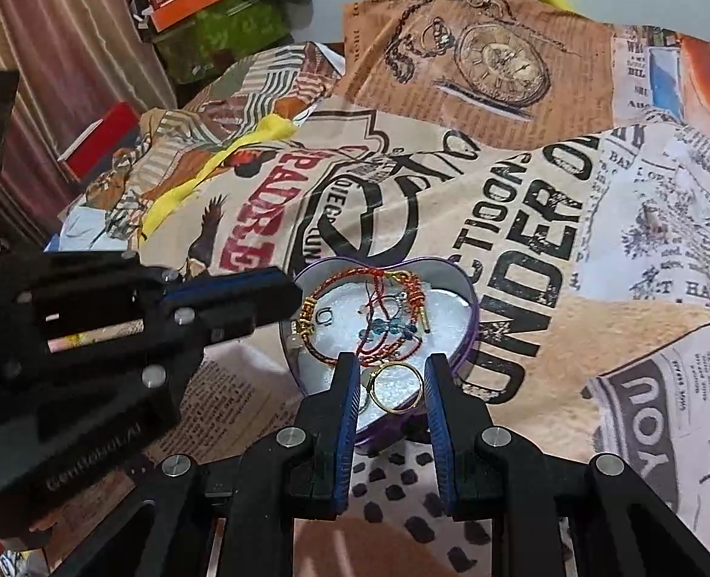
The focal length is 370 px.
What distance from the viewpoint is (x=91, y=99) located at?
1.22 metres

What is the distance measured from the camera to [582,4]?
75.8cm

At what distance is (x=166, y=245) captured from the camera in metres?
0.31

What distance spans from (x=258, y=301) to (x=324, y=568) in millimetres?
107

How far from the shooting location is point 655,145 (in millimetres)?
223

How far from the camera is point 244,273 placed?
0.14 m

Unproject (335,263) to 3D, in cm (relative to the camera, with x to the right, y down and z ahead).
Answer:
(-1.1, -1.4, 21.0)

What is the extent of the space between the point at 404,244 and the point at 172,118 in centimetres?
85.0

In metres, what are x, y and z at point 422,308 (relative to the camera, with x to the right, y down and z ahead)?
(0.032, 0.010, 0.177)

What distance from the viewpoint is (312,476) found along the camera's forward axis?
7.5 cm

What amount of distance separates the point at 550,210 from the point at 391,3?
0.40m

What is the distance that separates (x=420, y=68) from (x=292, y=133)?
0.19m

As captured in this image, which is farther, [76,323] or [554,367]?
[554,367]

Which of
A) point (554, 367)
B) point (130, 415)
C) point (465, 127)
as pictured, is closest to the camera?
point (130, 415)

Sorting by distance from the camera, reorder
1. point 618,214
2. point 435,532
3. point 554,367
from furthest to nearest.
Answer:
point 618,214, point 554,367, point 435,532

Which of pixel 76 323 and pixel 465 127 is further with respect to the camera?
pixel 465 127

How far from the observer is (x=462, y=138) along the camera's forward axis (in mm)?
373

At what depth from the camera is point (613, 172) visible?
223 millimetres

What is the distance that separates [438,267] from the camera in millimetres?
188

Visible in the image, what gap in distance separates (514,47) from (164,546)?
0.55m

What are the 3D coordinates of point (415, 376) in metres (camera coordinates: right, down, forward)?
(0.026, 0.039, 0.161)
